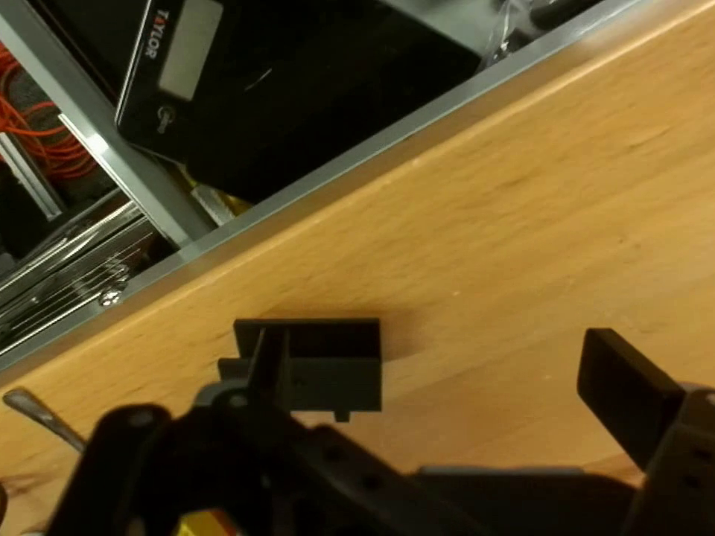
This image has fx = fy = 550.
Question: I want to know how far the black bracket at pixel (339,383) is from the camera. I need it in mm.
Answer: 258 mm

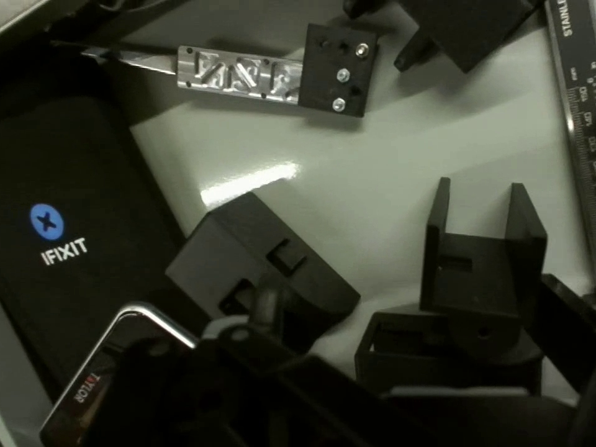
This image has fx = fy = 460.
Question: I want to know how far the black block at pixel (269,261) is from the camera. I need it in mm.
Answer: 210 mm

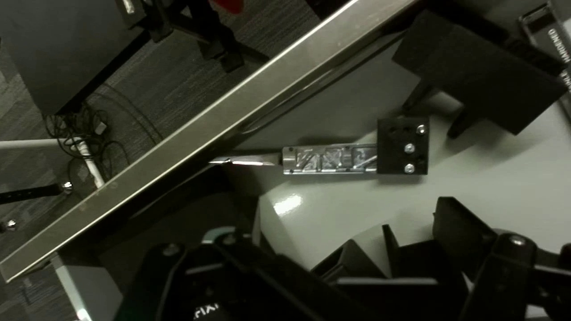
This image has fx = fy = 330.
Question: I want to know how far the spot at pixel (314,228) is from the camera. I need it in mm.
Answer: 244 mm

